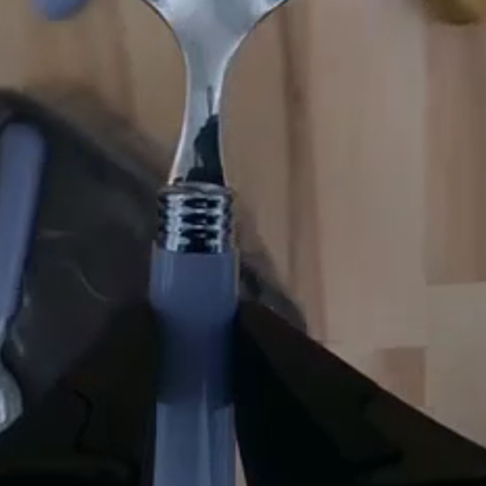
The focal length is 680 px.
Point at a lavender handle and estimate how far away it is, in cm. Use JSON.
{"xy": [21, 149], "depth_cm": 27.2}
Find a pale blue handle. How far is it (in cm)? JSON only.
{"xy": [192, 278], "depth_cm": 9.6}
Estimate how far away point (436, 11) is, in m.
0.246
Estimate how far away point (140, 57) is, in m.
0.265
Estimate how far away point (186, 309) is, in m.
0.095
